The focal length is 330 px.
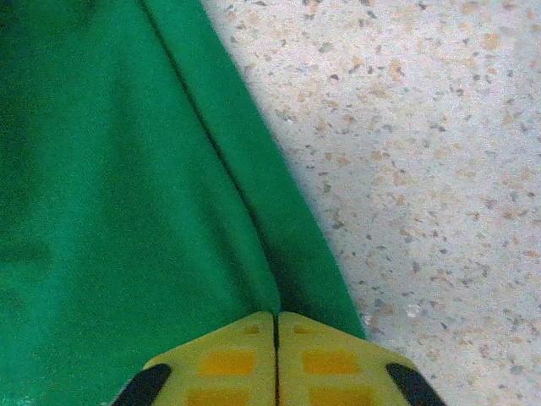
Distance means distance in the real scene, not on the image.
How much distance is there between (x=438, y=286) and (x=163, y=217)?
0.286ft

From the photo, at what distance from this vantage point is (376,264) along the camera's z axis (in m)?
0.099

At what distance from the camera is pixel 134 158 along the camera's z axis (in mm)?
105

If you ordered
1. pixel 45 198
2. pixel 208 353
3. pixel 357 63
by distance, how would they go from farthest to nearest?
pixel 45 198 → pixel 357 63 → pixel 208 353

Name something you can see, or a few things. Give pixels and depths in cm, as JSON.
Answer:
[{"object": "t-shirt", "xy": [110, 186], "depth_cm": 10.8}]

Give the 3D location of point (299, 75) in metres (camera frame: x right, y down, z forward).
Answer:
(0.008, -0.037, 0.093)

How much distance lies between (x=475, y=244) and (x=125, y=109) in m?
0.112

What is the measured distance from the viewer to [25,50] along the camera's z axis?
104 millimetres

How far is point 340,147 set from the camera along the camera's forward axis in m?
0.095

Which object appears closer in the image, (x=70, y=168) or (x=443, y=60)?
(x=443, y=60)

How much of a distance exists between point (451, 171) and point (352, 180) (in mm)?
27

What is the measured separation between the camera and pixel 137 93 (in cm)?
10.0

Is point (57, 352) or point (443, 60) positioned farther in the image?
point (57, 352)

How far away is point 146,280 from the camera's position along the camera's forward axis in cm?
11.1

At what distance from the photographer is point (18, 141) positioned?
11.0cm

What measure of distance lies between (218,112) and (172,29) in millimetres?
26

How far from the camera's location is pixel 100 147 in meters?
0.105

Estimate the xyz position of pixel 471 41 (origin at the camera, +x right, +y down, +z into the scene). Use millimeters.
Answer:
(52, -43, 85)
